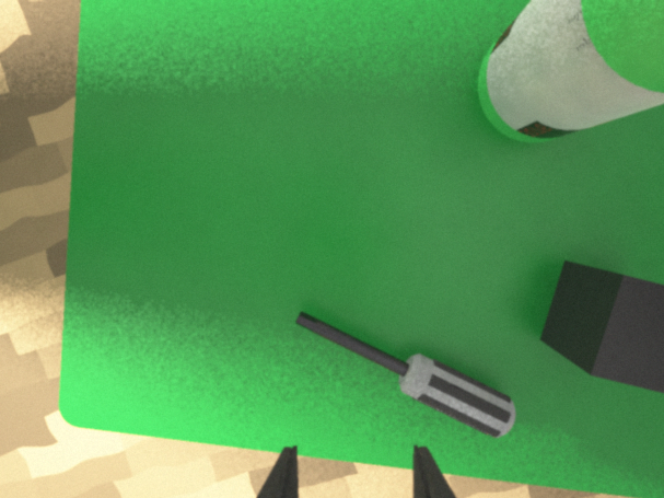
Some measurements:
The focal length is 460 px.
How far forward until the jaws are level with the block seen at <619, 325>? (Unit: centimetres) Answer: 7.5 cm
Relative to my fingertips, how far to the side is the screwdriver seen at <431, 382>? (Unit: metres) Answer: right: 0.038 m
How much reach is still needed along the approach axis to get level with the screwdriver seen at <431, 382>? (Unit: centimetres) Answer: 10.2 cm
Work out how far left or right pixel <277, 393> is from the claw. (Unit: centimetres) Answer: left: 4.2 cm
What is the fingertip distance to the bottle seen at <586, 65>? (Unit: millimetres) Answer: 136 mm
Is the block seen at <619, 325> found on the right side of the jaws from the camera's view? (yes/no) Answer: yes
